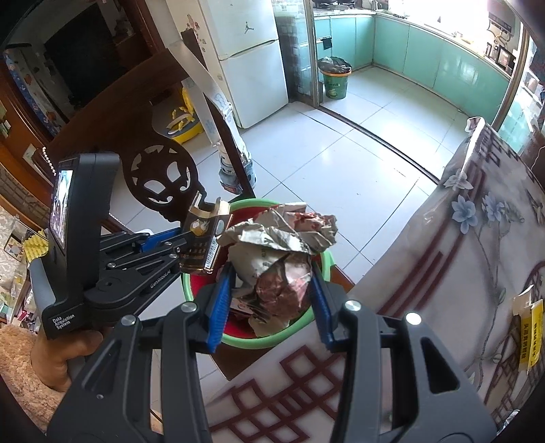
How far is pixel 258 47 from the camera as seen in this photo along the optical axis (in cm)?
106.6

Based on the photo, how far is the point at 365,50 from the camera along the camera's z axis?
1.670 metres

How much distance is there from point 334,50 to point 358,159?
122.7 centimetres

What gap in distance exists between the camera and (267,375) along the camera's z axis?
0.583 ft

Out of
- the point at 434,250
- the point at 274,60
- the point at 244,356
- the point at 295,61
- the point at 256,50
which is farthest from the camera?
the point at 295,61

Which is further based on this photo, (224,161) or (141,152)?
(224,161)

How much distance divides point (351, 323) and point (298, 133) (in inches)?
58.24

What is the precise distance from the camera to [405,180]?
1078 mm

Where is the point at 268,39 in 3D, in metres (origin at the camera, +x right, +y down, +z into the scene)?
(-0.017, -1.175, 1.056)

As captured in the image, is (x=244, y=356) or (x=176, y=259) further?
(x=244, y=356)

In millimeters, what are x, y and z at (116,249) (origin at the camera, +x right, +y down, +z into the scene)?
(-142, 33, 153)

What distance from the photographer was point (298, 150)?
4.352 feet

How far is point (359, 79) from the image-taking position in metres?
1.738

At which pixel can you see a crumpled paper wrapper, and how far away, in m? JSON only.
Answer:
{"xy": [279, 251], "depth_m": 0.111}

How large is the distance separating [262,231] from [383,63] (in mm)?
2845

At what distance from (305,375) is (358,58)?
2.616 metres

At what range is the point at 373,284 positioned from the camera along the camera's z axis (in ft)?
0.696

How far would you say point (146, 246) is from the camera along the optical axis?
0.583 feet
